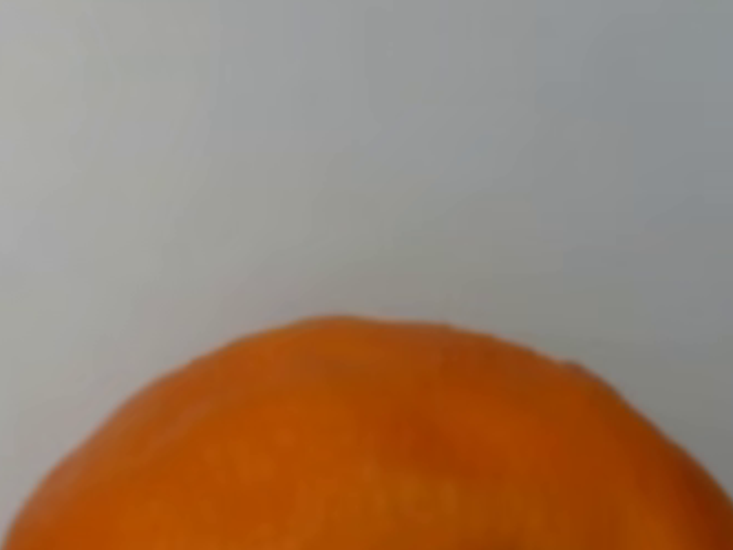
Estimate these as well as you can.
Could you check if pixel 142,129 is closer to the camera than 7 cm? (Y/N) N
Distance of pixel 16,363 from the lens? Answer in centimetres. The depth is 14.2 cm.
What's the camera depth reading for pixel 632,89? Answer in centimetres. 15.6 cm.
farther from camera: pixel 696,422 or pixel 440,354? Pixel 696,422 is deeper.
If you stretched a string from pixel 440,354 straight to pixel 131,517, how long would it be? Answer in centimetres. Around 2.9 cm, point to point.
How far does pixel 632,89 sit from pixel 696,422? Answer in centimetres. Roughly 3.9 cm in a straight line.
